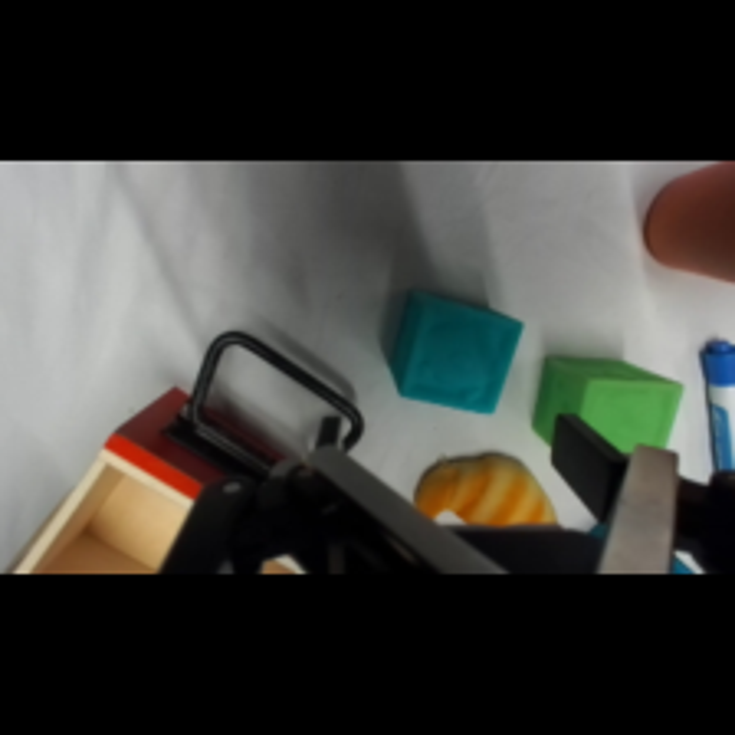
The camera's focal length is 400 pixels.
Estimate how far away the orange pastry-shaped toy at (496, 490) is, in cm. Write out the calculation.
True size ≈ 8.9 cm
Edge pixels: (415, 490), (543, 490)
Size in the image = 543 − 415 = 128 px
Depth = focal length × true size / size in the image = 400 × 8.9 / 128 = 27.8 cm
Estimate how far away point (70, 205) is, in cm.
23.1
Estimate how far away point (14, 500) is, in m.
0.276
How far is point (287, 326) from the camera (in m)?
0.257
